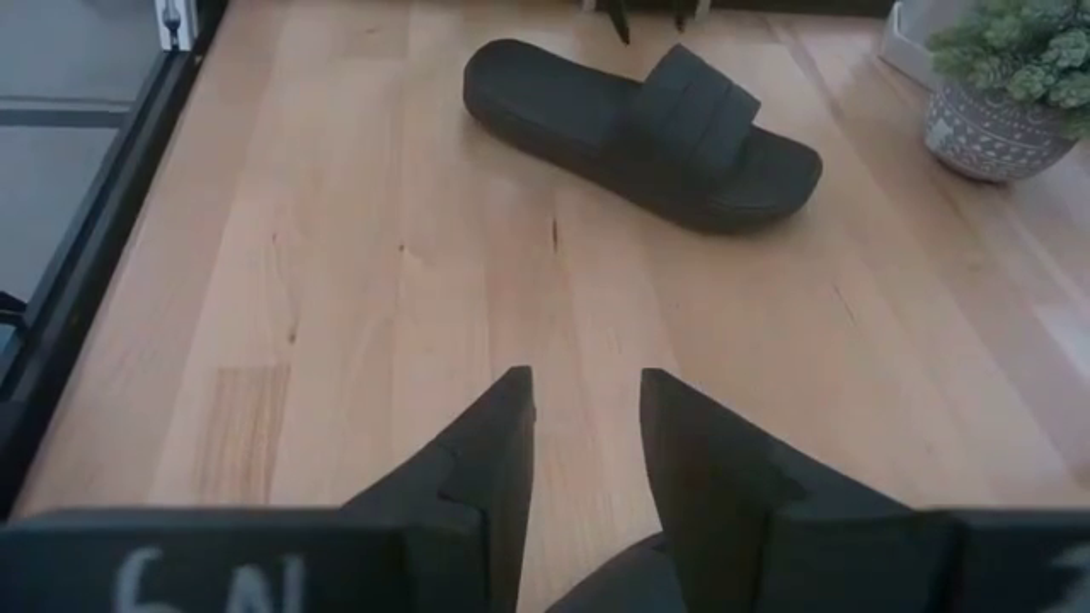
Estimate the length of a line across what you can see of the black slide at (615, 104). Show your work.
Actual span ≈ 23.3 cm
Edges: (490, 44), (807, 196)
Span in pixels = sqrt((807 - 490)^2 + (196 - 44)^2) = 352 px
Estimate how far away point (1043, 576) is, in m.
0.036
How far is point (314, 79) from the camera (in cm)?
39.7
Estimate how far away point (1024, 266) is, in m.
0.357
